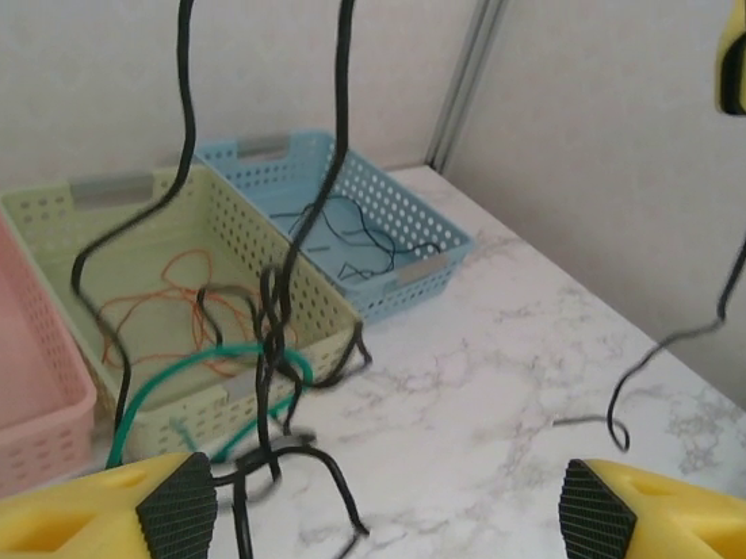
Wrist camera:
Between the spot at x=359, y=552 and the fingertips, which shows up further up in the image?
The fingertips.
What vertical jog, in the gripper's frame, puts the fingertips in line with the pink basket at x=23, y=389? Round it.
18 cm down.
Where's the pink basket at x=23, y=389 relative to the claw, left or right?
Left.
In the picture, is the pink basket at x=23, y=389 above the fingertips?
Yes.
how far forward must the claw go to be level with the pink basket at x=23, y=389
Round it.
27 cm.
